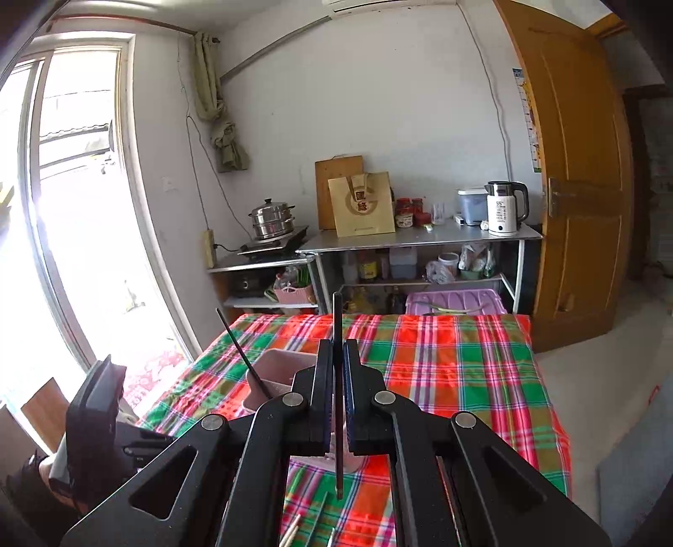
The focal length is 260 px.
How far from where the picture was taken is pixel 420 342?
51.4cm

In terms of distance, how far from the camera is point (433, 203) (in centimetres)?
140.4

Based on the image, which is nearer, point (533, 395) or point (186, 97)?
point (533, 395)

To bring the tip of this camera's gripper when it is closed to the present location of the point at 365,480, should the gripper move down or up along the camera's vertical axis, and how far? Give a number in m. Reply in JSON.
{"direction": "down", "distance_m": 0.225}

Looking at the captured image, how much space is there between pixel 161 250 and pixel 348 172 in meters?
1.17

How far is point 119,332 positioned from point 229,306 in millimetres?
2104

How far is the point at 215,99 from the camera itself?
4.064 feet

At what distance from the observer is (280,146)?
1524 mm

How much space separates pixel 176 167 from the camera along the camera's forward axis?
1.20 m

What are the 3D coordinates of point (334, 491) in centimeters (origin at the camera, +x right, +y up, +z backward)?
(-0.1, -27.5, -26.0)

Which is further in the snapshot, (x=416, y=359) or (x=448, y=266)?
(x=448, y=266)

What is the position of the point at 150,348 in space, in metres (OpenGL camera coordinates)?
(-1.720, -0.612, -1.915)

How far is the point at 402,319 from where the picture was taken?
0.61 metres

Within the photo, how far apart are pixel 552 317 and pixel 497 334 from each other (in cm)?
101.9

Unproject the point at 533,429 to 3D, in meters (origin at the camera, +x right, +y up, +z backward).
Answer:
(0.290, -0.215, -0.247)

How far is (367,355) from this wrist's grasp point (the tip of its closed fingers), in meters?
0.41

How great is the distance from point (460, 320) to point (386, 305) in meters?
1.13

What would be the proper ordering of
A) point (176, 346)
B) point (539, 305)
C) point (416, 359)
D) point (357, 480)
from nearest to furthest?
point (357, 480), point (416, 359), point (539, 305), point (176, 346)

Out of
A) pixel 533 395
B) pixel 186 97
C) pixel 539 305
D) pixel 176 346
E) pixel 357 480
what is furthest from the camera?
pixel 176 346

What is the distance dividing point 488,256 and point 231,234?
164.6 cm

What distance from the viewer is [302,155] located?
1515mm

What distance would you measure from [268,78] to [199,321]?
5.483 feet

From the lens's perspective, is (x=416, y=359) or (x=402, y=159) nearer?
(x=416, y=359)

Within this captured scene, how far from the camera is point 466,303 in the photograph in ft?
4.10

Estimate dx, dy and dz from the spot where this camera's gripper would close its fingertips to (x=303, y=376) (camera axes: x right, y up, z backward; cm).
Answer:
(-1.3, 0.1, 3.6)

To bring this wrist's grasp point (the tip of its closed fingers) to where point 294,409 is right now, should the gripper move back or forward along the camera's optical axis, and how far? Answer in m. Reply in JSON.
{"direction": "back", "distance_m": 0.056}

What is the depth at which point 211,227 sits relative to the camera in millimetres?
1501
